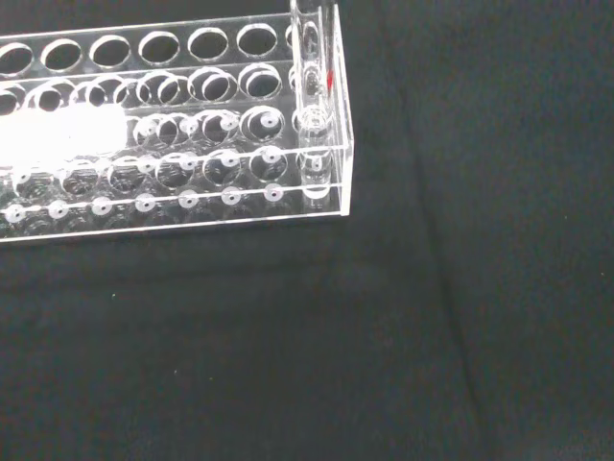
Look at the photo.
what depth is the spot at (456,179) at
Somewhere near 33.5 centimeters.
what depth is the spot at (170,94) at
Somewhere near 35.4 centimeters.
what depth is the spot at (74,425) at
Somewhere near 28.3 centimeters.
what depth is the spot at (190,215) at
Somewhere near 32.6 centimeters.
what depth is the spot at (574,382) at
Somewhere near 28.8 centimeters.
